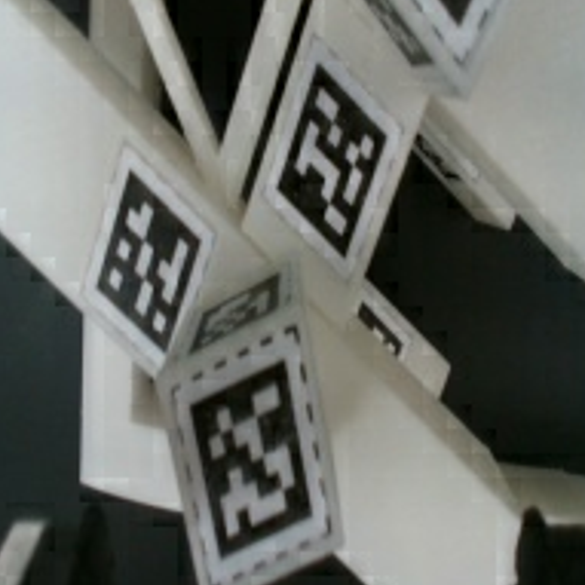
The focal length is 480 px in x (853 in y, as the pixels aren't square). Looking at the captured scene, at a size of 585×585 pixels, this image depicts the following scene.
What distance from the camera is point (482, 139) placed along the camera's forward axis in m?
0.117

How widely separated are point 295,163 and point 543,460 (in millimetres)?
180

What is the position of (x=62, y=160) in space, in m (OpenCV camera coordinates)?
(-0.056, -0.018, 0.116)

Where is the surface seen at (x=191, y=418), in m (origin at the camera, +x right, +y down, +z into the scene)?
(-0.020, 0.014, 0.094)

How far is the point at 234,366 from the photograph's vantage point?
0.303 ft

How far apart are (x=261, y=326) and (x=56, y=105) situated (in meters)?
0.062

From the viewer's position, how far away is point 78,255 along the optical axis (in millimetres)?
119

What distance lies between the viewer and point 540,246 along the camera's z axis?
223 millimetres

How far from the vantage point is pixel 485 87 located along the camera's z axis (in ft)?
0.380

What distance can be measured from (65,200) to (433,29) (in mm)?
87

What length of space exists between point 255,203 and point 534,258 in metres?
0.158

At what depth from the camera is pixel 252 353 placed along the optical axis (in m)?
0.092

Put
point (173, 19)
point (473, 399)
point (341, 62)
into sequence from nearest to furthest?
point (341, 62), point (173, 19), point (473, 399)

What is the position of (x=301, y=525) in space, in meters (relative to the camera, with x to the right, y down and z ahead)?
(0.002, 0.026, 0.097)

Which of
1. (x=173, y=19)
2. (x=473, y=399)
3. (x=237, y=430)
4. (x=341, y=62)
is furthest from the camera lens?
(x=473, y=399)

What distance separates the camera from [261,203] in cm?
11.9

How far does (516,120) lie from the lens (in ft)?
0.383

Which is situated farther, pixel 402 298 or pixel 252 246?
pixel 402 298

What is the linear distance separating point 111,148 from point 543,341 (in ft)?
0.651

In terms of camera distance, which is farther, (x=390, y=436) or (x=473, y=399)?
(x=473, y=399)

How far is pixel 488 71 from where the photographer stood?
0.115 metres

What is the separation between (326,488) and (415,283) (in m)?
0.140
